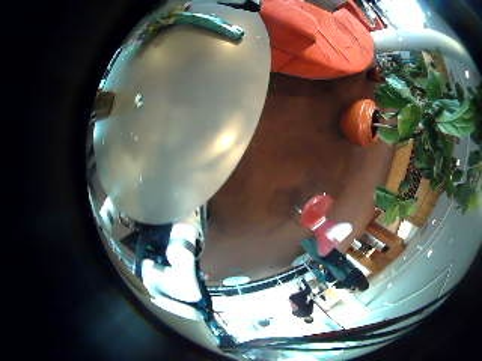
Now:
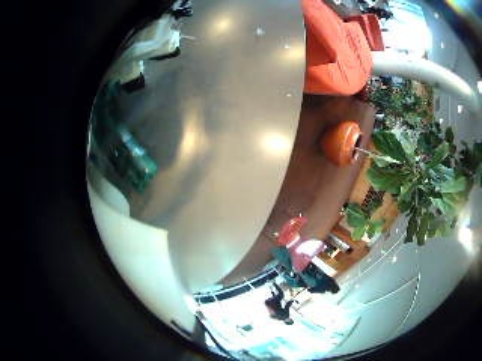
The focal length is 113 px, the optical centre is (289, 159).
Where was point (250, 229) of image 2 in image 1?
[246, 122]
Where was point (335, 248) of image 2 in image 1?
[370, 247]
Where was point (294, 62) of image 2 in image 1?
[260, 42]
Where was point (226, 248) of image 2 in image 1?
[229, 135]
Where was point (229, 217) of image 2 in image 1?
[233, 105]
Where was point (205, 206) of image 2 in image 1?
[223, 95]
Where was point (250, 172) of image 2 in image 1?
[244, 82]
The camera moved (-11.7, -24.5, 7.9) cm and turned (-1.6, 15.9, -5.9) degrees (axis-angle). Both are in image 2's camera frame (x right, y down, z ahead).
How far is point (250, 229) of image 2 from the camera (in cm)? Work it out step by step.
Same point in image 1: (246, 122)
Lens distortion: too large to triangulate
Estimated depth ≈ 16.9 cm
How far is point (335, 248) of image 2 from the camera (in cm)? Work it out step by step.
Same point in image 1: (370, 247)
Lens distortion: too large to triangulate
Estimated depth ≈ 564.5 cm
